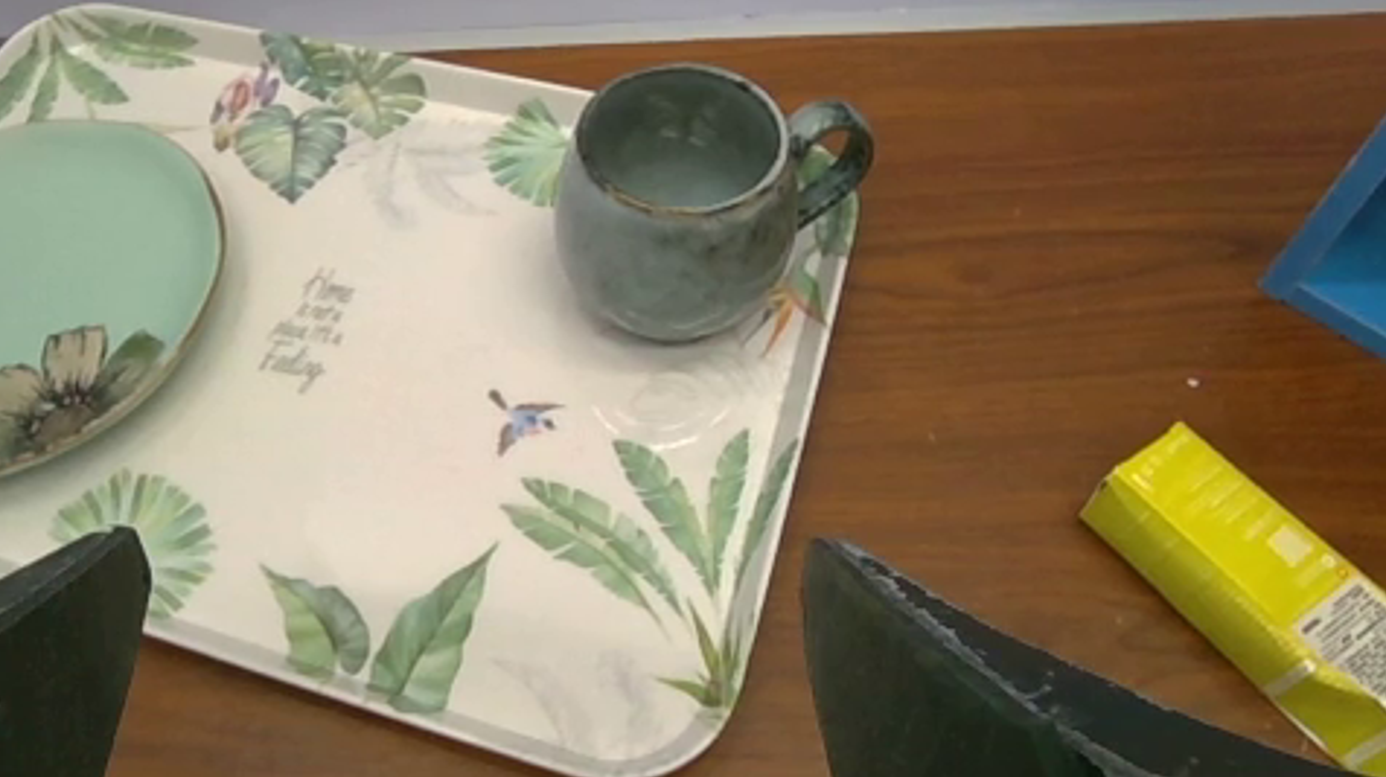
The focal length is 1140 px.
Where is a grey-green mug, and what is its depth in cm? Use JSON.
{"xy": [717, 216], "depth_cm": 40.4}
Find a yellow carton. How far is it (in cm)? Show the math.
Pixel: (1300, 618)
Opposite edges: (1242, 671), (1341, 556)
Apparent size = sqrt((1341 - 1242)^2 + (671 - 556)^2) = 152 px
Physical size ≈ 5.1 cm
Depth = focal length * physical size / apparent size = 1140 * 5.1 / 152 = 38.2 cm
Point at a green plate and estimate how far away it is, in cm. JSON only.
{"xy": [18, 289], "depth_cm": 50.5}
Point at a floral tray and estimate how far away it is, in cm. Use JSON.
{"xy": [464, 513], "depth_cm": 44.1}
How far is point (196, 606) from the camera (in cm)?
42.7
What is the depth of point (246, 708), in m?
0.410
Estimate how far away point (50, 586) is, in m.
0.121
